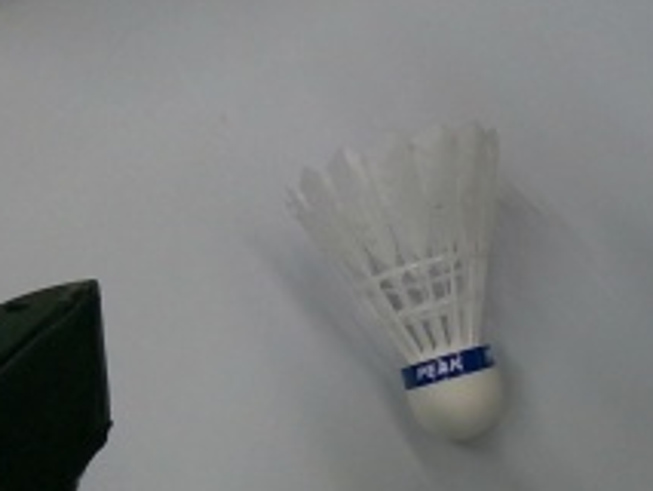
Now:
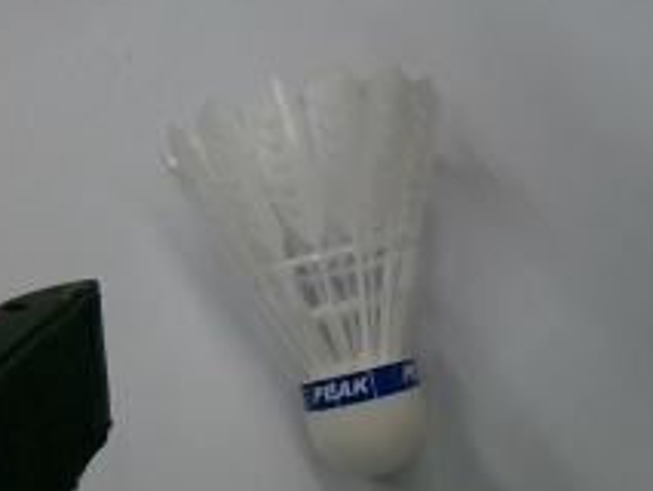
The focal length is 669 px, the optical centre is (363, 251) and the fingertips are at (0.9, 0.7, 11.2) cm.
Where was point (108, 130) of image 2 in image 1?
[214, 179]
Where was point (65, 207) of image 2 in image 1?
[184, 241]
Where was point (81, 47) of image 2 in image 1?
[184, 112]
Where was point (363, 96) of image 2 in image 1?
[453, 143]
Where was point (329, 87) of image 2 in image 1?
[430, 136]
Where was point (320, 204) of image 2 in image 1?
[423, 223]
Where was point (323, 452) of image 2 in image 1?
[421, 421]
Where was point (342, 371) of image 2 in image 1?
[439, 354]
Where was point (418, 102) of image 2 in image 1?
[489, 147]
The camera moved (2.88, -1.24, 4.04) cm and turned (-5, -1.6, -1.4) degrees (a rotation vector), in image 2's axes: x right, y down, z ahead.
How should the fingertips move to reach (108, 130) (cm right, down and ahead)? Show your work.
Same point in image 1: (214, 179)
Lens distortion: small
Without the rotation = (214, 179) rotated by (5, 1.6, 1.4) degrees = (234, 116)
Shift in x = 234 - 108 = 126 px
Pixels from centre = 234 - 363 = -129 px
Depth = (focal length * move right - pixels from centre * move ahead) / shift = (669 * 2.88 - (-129) * 4.04) / 126 = (1926.72 - (-521.16)) / 126 = 2447.88 / 126 = 19.4 cm
Right of the camera = (x - centre x) * depth / focal length = (108 - 363) * 19.4 / 669 = -7.4 cm
Down from the camera = (y - centre y) * depth / focal length = (130 - 251) * 19.4 / 669 = -3.5 cm
Offset = (right, down, depth) - fingertips = (-7.4, -3.5, 19.4) - (0.9, 0.7, 11.2) = (-8.3, -4.2, 8.2) cm
Between the fingers? no
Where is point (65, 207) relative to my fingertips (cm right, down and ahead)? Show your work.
Same point in image 1: (184, 241)
Lens distortion: small
Without the rotation = (184, 241) rotated by (5, 1.6, 1.4) degrees = (204, 179)
Shift in x = 204 - 65 = 139 px
Pixels from centre = 204 - 363 = -159 px
Depth = (focal length * move right - pixels from centre * move ahead) / shift = (669 * 2.88 - (-159) * 4.04) / 139 = (1926.72 - (-642.36)) / 139 = 2569.08 / 139 = 18.5 cm
Right of the camera = (x - centre x) * depth / focal length = (65 - 363) * 18.5 / 669 = -8.2 cm
Down from the camera = (y - centre y) * depth / focal length = (207 - 251) * 18.5 / 669 = -1.2 cm
Offset = (right, down, depth) - fingertips = (-8.2, -1.2, 18.5) - (0.9, 0.7, 11.2) = (-9.1, -1.9, 7.3) cm
Between the fingers? no
